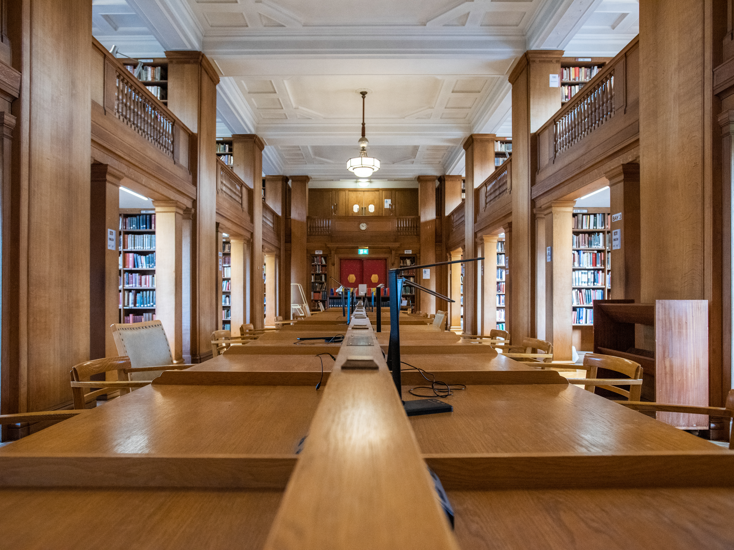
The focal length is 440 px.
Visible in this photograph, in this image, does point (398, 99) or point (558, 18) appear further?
point (398, 99)

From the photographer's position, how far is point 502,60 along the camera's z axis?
6.76 meters

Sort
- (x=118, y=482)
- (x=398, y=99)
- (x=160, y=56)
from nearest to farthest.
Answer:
(x=118, y=482), (x=160, y=56), (x=398, y=99)

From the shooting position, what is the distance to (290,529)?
0.39 metres

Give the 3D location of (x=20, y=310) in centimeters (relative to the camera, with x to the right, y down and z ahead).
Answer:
(-239, 25, 299)

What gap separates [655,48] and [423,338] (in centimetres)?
318

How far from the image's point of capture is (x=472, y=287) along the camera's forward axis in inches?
407

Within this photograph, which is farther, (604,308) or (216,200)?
(216,200)

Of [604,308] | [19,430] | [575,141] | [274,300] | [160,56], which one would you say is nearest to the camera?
[19,430]

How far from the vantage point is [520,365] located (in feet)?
7.67

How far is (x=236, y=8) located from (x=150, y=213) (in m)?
4.04

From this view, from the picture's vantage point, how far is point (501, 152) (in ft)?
35.1

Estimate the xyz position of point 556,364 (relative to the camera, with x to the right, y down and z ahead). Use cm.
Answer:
(119, 57, 284)

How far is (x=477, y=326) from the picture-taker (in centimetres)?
1013

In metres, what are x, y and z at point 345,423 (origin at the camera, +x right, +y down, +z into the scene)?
(-0.03, 0.22, 0.65)

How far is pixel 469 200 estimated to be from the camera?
1004cm

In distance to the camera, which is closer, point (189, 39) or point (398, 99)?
point (189, 39)

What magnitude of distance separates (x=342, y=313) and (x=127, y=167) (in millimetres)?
3577

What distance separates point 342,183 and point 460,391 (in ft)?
44.7

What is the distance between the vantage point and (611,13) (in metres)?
6.17

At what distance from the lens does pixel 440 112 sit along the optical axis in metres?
9.37

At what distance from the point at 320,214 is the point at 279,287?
336cm

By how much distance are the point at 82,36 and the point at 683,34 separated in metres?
4.90
